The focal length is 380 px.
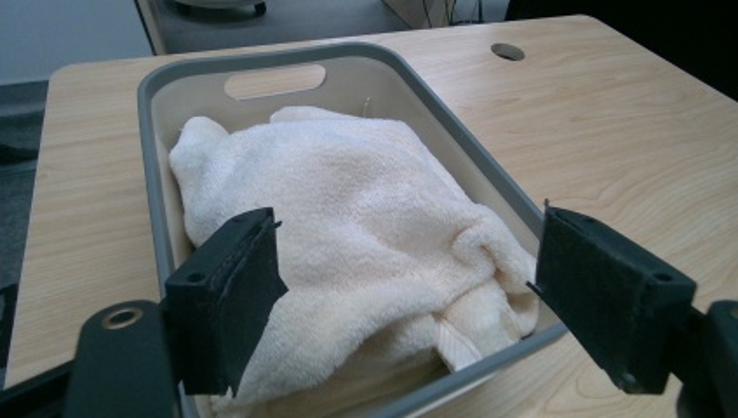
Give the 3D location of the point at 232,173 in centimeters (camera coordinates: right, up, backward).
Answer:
(-7.0, 1.8, -19.2)

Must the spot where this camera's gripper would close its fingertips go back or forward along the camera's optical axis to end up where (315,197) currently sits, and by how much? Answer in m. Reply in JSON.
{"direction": "forward", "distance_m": 0.063}

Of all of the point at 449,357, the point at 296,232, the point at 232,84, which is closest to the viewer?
the point at 296,232

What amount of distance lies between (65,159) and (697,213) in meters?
0.58

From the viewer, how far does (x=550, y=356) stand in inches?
9.99

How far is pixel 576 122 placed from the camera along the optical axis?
0.44 meters

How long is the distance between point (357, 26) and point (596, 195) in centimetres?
171.7

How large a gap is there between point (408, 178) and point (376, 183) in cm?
1.7

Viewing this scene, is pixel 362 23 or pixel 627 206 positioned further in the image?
pixel 362 23

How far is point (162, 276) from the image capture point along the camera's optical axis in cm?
15.9

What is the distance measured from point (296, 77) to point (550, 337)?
37.6cm

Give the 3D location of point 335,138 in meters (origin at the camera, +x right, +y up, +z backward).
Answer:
(-0.018, 0.037, -0.198)

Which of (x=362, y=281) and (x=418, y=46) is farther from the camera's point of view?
(x=418, y=46)

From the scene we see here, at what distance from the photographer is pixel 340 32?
176.4 centimetres

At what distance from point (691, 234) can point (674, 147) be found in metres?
0.14

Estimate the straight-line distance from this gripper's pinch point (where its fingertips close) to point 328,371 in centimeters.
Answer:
6.6

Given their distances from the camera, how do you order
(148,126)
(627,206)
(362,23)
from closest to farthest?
(148,126)
(627,206)
(362,23)

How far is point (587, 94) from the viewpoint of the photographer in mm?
480

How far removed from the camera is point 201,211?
0.18m

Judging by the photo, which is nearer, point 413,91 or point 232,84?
point 413,91

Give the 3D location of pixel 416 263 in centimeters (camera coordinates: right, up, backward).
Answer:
(2.6, -2.9, -20.4)

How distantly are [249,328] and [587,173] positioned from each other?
395 millimetres

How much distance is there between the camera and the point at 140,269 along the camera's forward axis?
262 millimetres

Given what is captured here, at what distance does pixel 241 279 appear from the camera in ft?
0.25

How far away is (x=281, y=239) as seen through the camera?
0.524 ft

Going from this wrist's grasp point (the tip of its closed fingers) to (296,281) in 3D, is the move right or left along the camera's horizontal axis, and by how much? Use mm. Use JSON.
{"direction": "left", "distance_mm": 40}

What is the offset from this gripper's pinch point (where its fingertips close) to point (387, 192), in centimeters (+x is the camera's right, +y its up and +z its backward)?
(0.0, 1.6, -8.1)
